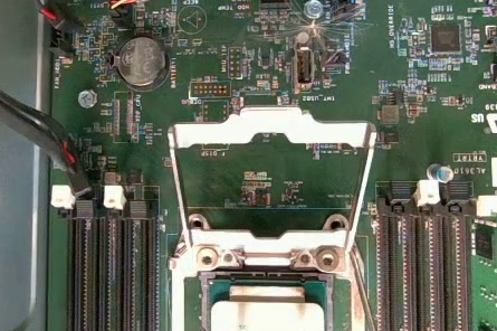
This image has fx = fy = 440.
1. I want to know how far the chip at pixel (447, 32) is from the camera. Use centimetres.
17.1cm.
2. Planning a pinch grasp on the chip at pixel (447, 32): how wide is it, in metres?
0.011m.
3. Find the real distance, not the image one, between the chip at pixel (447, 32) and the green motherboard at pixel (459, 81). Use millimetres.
19mm.
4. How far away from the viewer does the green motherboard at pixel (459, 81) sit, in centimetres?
17.1cm.
